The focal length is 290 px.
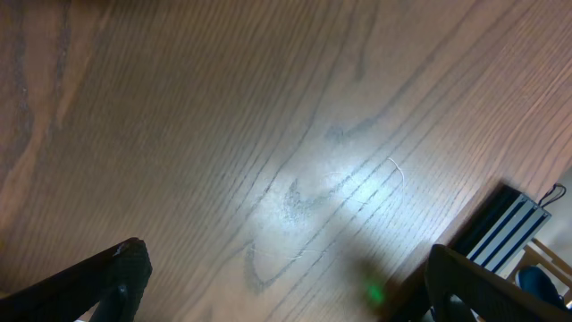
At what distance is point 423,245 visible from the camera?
1.017 ft

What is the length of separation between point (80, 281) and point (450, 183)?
30.9 centimetres

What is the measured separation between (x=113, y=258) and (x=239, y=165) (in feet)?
0.538

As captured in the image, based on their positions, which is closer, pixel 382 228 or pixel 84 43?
pixel 84 43

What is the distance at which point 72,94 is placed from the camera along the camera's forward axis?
0.201 meters

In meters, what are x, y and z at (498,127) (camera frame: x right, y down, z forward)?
(0.207, -0.031, 0.277)

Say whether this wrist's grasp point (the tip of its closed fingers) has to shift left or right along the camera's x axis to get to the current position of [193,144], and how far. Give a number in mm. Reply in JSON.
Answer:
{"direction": "left", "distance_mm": 70}

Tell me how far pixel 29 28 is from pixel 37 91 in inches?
1.57

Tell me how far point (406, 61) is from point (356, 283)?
227 mm

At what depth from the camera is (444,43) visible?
0.781 ft

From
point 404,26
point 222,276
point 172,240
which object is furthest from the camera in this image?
point 222,276

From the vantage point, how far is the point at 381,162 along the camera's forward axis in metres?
0.265

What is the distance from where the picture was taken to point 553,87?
0.896ft

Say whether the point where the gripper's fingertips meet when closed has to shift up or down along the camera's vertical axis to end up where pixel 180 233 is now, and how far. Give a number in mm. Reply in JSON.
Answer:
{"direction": "down", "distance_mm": 29}

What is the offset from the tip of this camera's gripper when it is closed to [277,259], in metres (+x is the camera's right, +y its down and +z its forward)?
(-0.006, 0.062, 0.185)

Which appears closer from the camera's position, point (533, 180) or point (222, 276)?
point (222, 276)

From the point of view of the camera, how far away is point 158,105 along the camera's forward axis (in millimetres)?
214

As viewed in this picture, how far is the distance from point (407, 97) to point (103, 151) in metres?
0.249

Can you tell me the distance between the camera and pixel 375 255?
0.302m

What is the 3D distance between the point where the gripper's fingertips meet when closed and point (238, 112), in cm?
15.4

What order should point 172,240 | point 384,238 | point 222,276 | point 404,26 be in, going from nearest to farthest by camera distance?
1. point 404,26
2. point 172,240
3. point 222,276
4. point 384,238

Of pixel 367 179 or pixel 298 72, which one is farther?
pixel 367 179

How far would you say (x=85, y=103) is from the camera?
0.204m

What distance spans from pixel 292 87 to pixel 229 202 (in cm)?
11.0

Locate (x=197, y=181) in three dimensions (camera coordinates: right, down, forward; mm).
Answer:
(-70, 17, 239)

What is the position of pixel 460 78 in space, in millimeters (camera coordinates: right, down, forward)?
(155, -71, 252)

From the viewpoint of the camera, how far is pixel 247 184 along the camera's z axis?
248 millimetres
